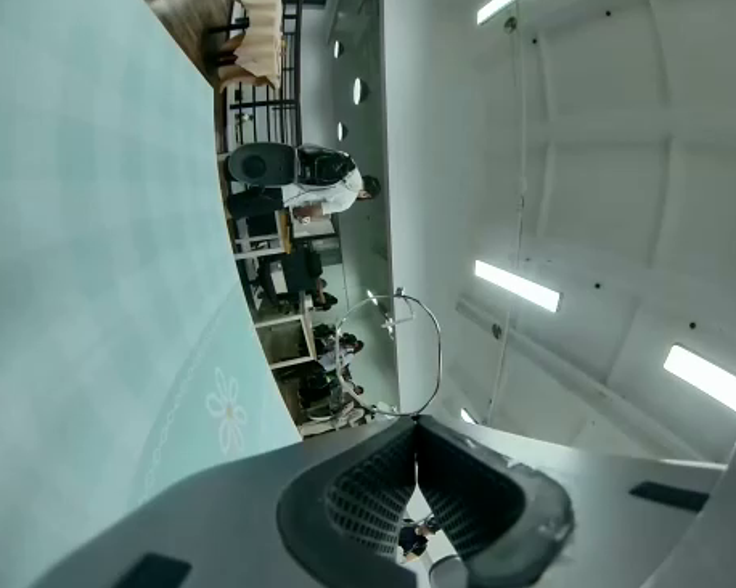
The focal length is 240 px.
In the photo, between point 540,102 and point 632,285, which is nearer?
point 632,285

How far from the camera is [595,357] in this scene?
77.70 inches

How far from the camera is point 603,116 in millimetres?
1505

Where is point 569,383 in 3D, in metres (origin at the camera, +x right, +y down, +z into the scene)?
(2.382, 1.090, 2.185)

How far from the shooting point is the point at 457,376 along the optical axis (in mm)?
4622

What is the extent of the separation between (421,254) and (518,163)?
203.9 cm

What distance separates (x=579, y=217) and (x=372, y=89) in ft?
14.97

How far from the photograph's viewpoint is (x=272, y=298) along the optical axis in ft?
9.37

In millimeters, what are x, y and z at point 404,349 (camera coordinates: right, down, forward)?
(653, 1029, 4366)

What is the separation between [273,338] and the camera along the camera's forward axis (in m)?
4.17

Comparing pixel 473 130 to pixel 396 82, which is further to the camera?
pixel 473 130

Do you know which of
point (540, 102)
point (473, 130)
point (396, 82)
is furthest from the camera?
point (473, 130)

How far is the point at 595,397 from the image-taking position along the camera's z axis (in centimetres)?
188.4

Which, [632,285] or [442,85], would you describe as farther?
[442,85]

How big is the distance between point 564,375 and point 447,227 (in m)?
2.86

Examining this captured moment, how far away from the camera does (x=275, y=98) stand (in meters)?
2.93

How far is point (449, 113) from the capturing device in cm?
323.3

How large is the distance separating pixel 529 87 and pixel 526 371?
4111 mm

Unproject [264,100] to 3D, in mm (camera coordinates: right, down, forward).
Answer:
(-1567, -2719, 2884)

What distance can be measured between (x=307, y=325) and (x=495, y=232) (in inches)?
123.16

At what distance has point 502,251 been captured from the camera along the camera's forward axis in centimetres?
332.9

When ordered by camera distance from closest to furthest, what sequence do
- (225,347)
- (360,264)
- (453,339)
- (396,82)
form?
(225,347)
(396,82)
(453,339)
(360,264)

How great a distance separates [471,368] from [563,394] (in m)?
1.90
